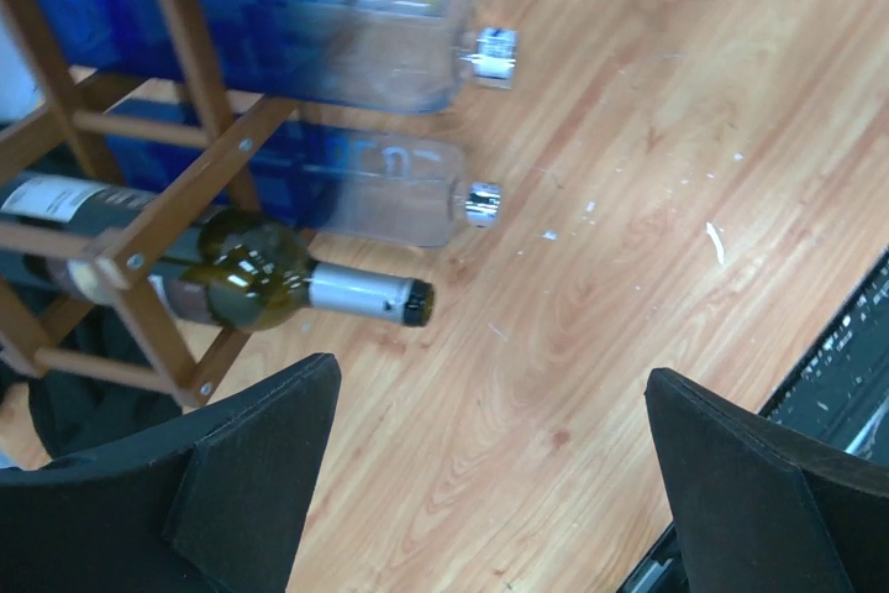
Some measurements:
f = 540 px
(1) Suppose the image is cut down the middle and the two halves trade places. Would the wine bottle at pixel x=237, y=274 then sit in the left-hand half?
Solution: no
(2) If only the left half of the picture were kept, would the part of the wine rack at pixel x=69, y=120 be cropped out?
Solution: no
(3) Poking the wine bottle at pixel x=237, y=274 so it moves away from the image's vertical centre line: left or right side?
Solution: right
